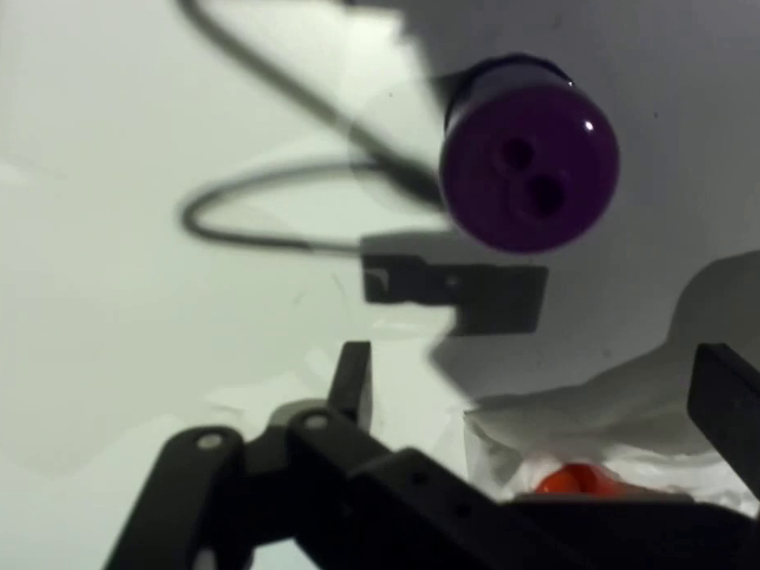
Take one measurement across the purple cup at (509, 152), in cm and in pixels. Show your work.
Physical size ≈ 4.4 cm
Opposite edges: (445, 144), (619, 167)
Size in the image = √((619 − 445)² + (167 − 144)²) = 176 px
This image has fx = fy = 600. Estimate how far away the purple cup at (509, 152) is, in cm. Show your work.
Distance = focal length × physical size ÷ size in the image = 600 × 4.4 ÷ 176 = 15.0 cm
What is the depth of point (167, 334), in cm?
24.7
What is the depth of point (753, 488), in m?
0.133
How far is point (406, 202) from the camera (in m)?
0.215
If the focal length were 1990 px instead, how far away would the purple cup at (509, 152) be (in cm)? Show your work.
Distance = focal length × physical size ÷ size in the image = 1990 × 4.4 ÷ 176 = 49.8 cm
